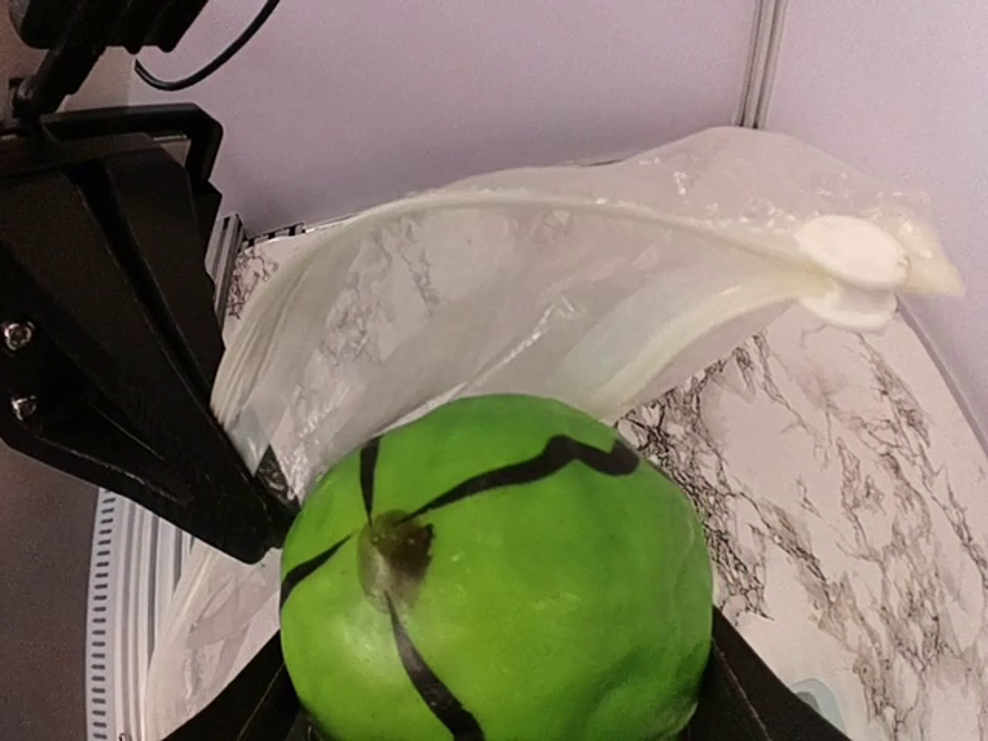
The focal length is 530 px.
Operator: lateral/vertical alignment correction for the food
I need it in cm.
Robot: Go 0.0 centimetres to the right and 3.9 centimetres up.
